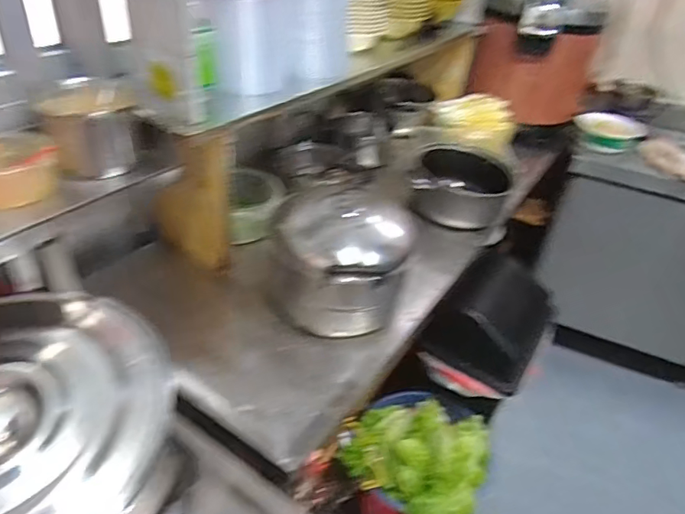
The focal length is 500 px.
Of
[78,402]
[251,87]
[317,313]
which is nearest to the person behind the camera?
[78,402]

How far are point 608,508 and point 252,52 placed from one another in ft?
6.240

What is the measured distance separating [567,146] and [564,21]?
1.297 ft

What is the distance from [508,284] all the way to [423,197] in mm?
374

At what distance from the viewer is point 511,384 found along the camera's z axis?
117.8 centimetres

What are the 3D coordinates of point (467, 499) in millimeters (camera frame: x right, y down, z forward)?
(270, 524, 1088)

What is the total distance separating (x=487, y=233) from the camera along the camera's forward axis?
3.849ft

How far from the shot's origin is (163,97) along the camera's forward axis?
2.430 feet

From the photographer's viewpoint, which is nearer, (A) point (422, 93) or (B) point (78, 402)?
(B) point (78, 402)

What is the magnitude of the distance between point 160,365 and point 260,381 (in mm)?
227

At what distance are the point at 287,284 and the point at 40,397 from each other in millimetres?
374

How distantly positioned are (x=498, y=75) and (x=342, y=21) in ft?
2.472

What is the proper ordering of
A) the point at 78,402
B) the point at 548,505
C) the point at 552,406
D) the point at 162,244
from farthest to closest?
the point at 552,406
the point at 548,505
the point at 162,244
the point at 78,402

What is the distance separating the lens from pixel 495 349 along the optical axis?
1187 mm

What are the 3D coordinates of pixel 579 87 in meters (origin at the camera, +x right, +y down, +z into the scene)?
(0.747, -0.534, 1.589)

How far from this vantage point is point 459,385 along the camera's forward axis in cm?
125.1

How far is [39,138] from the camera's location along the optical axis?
2.207 feet

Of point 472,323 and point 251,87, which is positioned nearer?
point 251,87

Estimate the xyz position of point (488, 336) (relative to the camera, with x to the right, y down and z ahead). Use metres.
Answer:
(0.345, 0.188, 1.194)

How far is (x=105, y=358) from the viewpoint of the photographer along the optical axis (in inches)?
22.27

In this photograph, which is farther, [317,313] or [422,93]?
[422,93]

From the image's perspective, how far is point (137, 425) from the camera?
1.719 ft

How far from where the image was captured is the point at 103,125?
678mm
